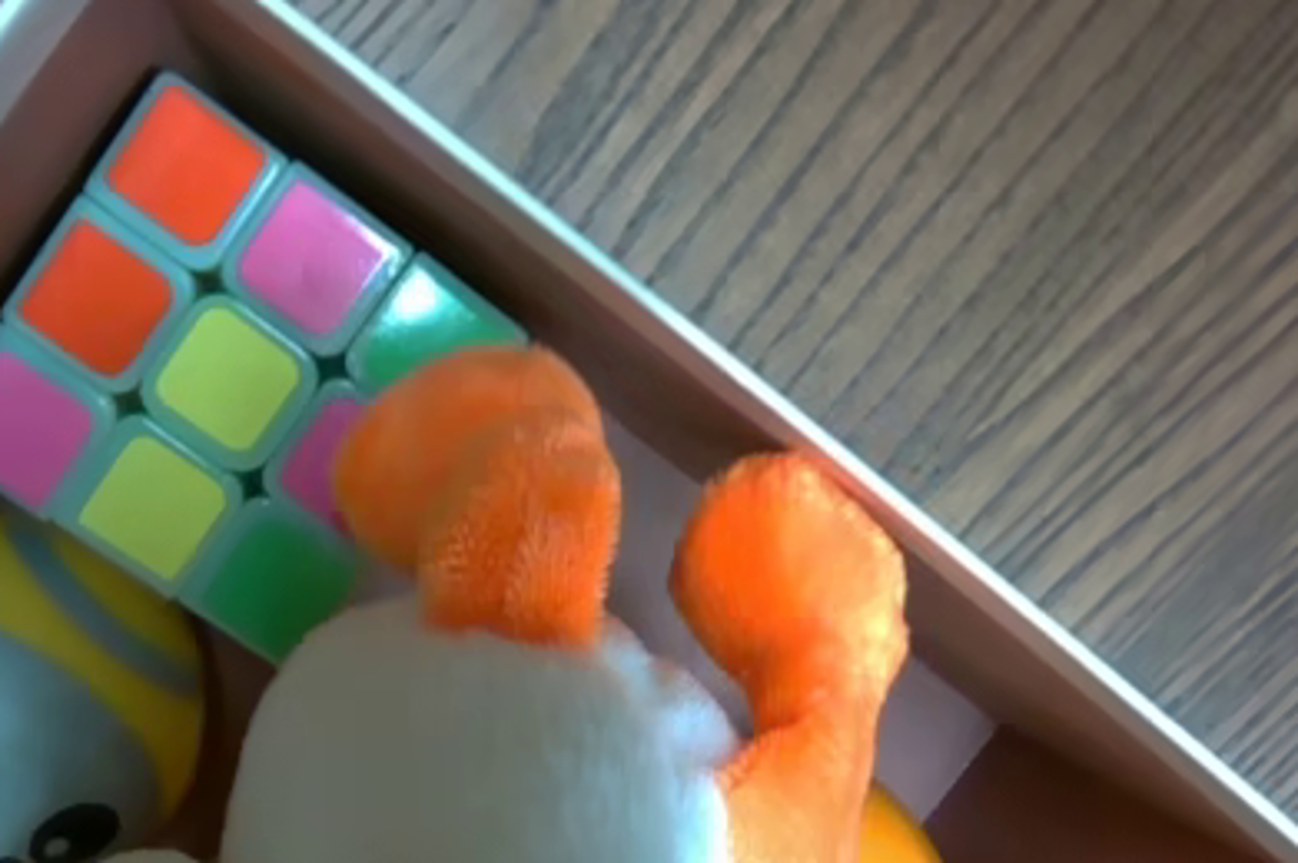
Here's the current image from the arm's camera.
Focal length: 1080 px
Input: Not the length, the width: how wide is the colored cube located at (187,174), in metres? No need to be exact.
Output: I'd estimate 0.02 meters.
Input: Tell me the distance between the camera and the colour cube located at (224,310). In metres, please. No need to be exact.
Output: The depth is 0.14 meters.
